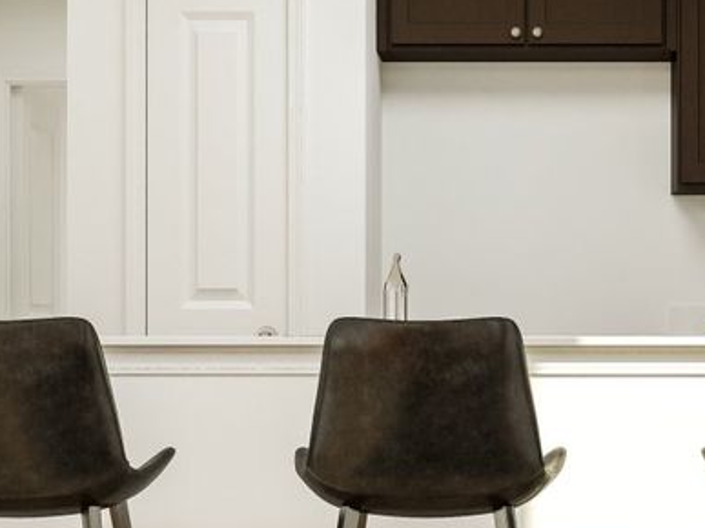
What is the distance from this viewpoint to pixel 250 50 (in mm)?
4360

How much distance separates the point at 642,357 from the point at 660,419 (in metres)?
0.14

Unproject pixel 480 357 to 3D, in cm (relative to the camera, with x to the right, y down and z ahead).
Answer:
(22, 16, 231)

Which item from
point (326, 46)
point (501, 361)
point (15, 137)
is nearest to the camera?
point (501, 361)

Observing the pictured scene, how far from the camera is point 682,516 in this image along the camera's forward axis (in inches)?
106

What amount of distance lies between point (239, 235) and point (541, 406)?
180 centimetres

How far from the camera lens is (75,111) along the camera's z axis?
4390 millimetres

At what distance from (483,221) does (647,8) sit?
0.94 meters

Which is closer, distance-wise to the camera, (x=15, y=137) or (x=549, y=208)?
(x=549, y=208)

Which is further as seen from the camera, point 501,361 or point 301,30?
point 301,30

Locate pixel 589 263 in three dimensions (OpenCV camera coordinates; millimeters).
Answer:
(854, -5, 4737)

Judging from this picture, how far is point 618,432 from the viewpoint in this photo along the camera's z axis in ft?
8.87

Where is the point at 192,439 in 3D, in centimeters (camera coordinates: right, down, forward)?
(-33, 36, 280)

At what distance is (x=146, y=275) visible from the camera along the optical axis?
4346 mm

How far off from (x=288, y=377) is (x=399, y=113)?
223 centimetres

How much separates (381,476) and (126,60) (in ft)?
7.94

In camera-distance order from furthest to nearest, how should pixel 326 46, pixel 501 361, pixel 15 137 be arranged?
pixel 15 137 > pixel 326 46 > pixel 501 361

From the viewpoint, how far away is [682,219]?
4709 millimetres

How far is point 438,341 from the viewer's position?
2.32 metres

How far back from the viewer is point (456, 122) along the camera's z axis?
4817mm

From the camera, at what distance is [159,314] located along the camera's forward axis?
434cm

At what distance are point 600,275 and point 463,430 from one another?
8.33ft
